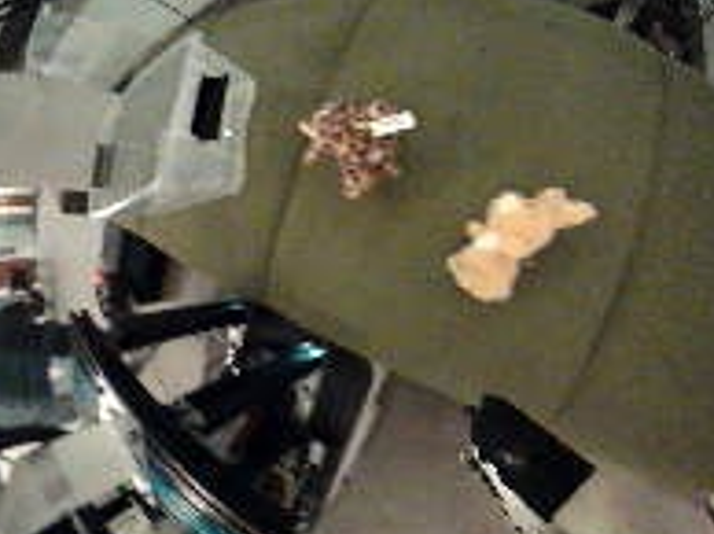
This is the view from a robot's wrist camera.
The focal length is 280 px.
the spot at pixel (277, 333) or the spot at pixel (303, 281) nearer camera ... the spot at pixel (303, 281)
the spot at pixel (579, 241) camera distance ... 31.0 cm
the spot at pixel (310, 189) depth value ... 48.6 cm
